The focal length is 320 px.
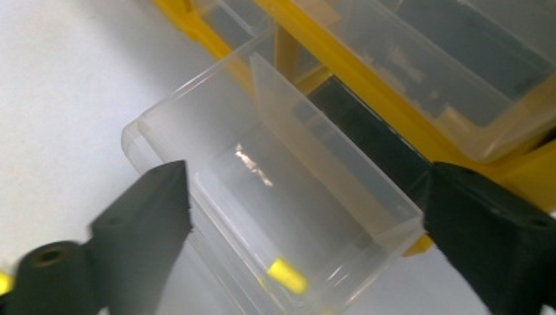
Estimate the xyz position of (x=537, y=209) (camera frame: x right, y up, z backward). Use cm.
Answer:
(5.6, -1.1, -6.8)

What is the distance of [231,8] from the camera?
0.178 meters

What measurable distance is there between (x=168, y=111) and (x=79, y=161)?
0.466 feet

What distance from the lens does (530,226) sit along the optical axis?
0.062 m

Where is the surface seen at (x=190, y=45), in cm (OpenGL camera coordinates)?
(-7.9, 10.1, -28.7)

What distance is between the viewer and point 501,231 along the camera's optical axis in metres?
0.066

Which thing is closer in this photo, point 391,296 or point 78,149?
point 391,296

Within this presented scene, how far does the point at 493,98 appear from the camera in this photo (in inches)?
4.02

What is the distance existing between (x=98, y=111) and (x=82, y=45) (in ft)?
0.248

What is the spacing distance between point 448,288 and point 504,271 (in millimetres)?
168

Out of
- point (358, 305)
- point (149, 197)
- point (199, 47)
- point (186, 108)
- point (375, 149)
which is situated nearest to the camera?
point (149, 197)

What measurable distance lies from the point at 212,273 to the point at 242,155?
3.46 inches

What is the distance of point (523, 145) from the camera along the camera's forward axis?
0.099m

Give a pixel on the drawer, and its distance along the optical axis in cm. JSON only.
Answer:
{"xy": [276, 225], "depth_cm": 22.5}

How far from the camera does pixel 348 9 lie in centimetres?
13.1

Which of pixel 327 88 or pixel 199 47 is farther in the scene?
pixel 199 47

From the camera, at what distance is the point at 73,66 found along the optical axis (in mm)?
280

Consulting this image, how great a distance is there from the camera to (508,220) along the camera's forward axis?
6.5 centimetres
